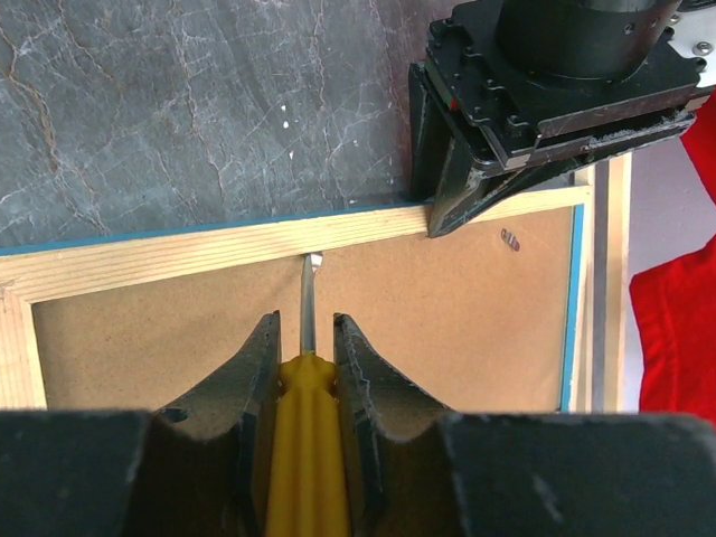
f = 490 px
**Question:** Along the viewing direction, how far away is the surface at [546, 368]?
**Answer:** 42.9 cm.

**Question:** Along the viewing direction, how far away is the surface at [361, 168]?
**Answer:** 25.6 cm.

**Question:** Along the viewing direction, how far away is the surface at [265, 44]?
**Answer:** 20.6 cm.

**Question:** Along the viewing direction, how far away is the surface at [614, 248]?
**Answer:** 42.8 cm.

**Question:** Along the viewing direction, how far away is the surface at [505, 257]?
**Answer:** 35.4 cm.

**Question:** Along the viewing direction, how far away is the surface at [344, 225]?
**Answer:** 22.6 cm.

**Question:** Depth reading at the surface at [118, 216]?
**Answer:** 17.0 cm.

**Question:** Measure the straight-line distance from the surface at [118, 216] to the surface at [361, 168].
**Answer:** 12.8 cm.

